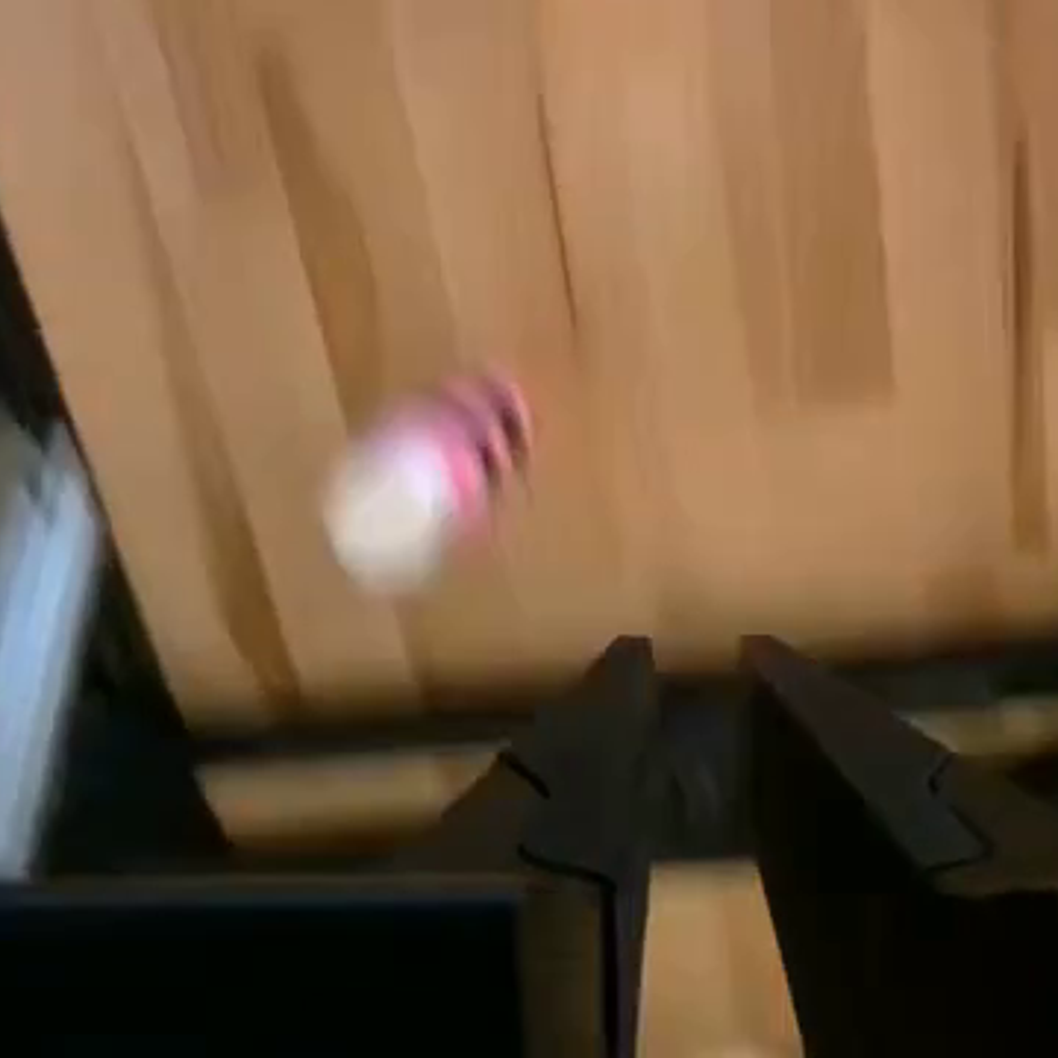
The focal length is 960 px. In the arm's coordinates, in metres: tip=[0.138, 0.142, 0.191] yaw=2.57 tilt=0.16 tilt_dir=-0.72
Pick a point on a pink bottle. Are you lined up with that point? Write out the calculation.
Pink bottle: at (424, 489)
Going straight down, the gripper lands at: (760, 370)
Gap right in the picture ≈ -0.075 m
Gap up in the picture ≈ -0.013 m
Picture right, in the arm's axes = (cos(yaw), sin(yaw)) = (cos(2.57), sin(2.57)) = (-0.841, 0.541)
Picture up, in the arm's axes = (-sin(yaw), cos(yaw)) = (-0.541, -0.841)
Move = gap right × picture right + gap up × picture up = -0.075 × (-0.841, 0.541) + (-0.013) × (-0.541, -0.841) = (0.070, -0.030) m
New position = tip + move = (0.138, 0.142) + (0.070, -0.030) = (0.208, 0.112) m
Distance to move = √(0.070² + (-0.030)²) = 0.076 m
Lined up (within 0.02 m)? 0.076 ≥ 0.02, so no
